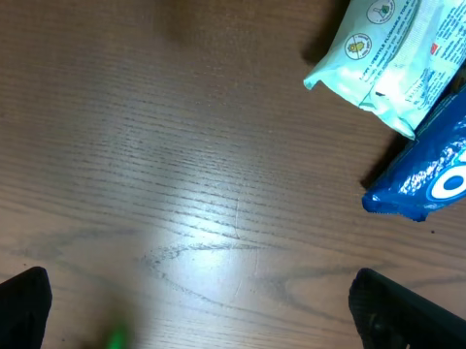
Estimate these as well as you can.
Question: Check whether the green packet sits less than 4.2 inches away from the jaw tips. True or false?
Answer: False

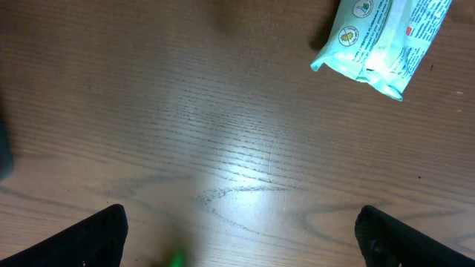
Question: Check whether the green packet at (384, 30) sits less than 12 inches away from the jaw tips. True or false?
Answer: True

